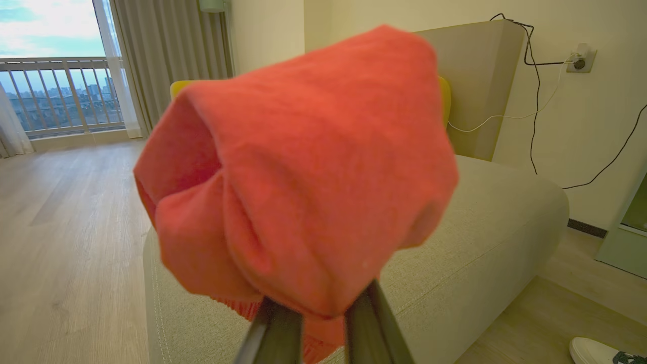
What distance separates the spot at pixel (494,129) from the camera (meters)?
1.251
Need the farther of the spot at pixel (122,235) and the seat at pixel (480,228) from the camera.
spot at pixel (122,235)
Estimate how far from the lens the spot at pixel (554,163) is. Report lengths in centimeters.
112.7
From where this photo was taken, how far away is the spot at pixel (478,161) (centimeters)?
82.3
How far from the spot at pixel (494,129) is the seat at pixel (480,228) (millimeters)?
1013
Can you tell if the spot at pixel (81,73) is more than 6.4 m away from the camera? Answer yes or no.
no
